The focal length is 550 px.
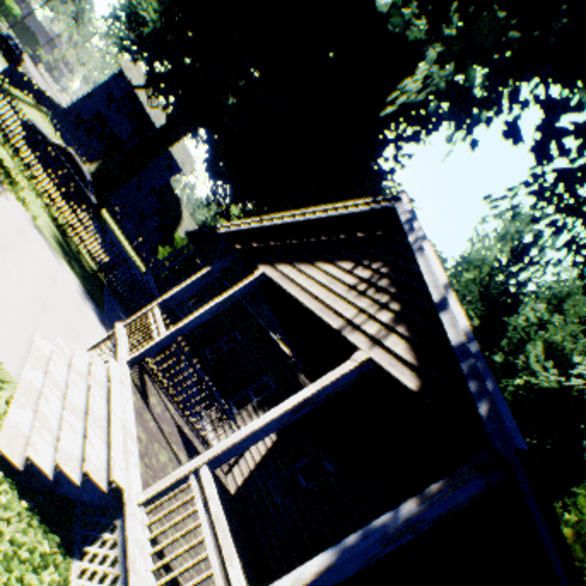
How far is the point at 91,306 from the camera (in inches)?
665

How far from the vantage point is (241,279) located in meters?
29.8

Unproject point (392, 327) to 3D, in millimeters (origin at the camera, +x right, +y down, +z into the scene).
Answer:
(1216, 478, 7183)

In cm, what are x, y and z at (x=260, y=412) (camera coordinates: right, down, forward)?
(-105, 372, 1652)

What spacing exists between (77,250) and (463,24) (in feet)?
63.4

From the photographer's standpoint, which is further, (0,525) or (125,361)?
(125,361)

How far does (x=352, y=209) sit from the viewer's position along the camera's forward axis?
10.2 metres

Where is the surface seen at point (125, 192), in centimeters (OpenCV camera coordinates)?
(-1677, -968, 5462)

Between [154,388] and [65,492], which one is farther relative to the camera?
[154,388]

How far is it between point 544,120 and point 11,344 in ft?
26.7

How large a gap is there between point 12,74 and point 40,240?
21815mm

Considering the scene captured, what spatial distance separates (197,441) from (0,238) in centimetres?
678

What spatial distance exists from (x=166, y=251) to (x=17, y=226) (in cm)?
3633

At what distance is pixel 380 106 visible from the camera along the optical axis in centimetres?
3122

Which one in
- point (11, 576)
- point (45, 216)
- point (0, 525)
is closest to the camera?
point (11, 576)

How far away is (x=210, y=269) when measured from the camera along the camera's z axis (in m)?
13.6

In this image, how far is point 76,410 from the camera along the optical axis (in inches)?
310

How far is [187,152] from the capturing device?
2333 inches

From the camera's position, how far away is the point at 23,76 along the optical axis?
3485cm

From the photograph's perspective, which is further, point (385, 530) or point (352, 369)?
point (352, 369)

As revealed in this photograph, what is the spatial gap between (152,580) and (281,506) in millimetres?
7675

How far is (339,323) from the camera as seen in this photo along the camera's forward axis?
313 inches

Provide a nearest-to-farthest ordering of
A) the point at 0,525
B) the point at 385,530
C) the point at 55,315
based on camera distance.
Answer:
the point at 385,530 → the point at 0,525 → the point at 55,315
